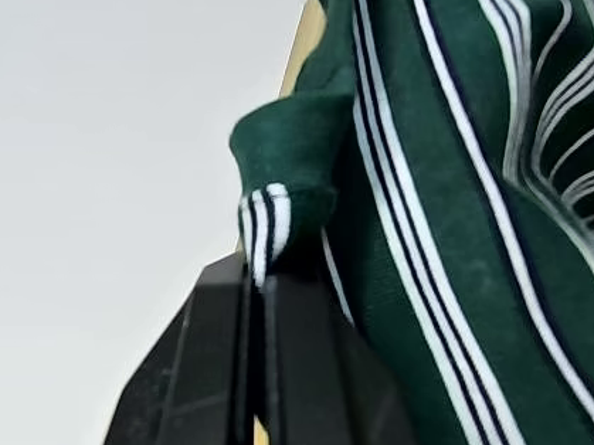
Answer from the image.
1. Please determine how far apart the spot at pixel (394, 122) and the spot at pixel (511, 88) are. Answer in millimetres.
34
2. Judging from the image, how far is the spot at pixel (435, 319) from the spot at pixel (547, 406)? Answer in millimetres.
24
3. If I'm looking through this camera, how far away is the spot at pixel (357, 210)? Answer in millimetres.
103
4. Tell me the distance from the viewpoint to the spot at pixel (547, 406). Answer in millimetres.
88
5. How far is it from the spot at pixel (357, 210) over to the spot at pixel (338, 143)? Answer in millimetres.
17
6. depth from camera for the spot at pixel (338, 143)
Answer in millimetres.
95
